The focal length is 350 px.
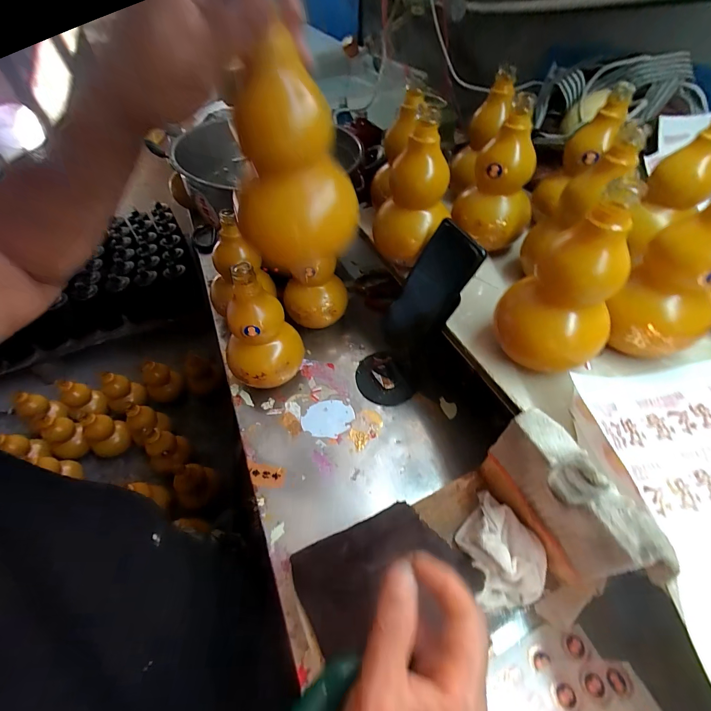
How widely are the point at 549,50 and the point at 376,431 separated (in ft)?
3.041

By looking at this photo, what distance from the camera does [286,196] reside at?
0.258 m

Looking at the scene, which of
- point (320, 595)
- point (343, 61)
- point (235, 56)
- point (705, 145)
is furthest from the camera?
point (343, 61)

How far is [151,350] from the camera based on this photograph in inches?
47.90

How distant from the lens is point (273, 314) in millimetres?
436

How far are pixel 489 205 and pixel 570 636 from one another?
0.475m

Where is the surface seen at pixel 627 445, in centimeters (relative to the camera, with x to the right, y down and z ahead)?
(24.1, 7.9, 31.1)

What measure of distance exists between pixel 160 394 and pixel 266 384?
0.715m

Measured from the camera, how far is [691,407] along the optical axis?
338mm

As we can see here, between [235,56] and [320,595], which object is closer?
[235,56]

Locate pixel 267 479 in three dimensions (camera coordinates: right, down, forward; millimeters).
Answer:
(-105, 148, 417)

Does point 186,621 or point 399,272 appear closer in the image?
point 186,621

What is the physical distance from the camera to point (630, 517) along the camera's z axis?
250 mm

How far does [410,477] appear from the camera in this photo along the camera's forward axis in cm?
42.9

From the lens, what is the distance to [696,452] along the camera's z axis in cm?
30.9

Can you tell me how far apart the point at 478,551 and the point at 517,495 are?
65mm

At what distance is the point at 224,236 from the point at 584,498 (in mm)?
497

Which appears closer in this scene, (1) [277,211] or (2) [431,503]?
(1) [277,211]

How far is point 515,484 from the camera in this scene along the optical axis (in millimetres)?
336

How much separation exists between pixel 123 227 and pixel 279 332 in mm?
1240

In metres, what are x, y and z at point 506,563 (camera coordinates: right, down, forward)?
(0.134, 0.185, 0.311)

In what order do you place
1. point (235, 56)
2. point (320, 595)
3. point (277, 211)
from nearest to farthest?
1. point (235, 56)
2. point (277, 211)
3. point (320, 595)

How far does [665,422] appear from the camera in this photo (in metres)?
0.328
